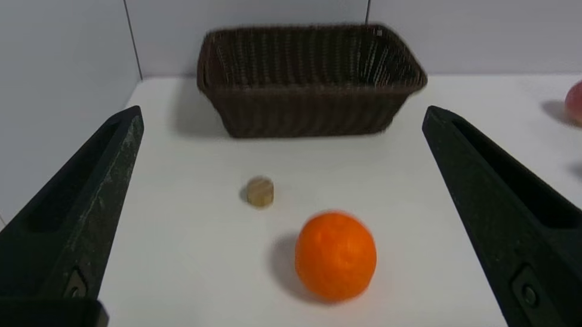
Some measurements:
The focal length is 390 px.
A gripper closing on the orange at (335, 256) needs an opening of about 7.0 centimetres.
The orange at (335, 256) appears at a camera distance of 32.1 centimetres.
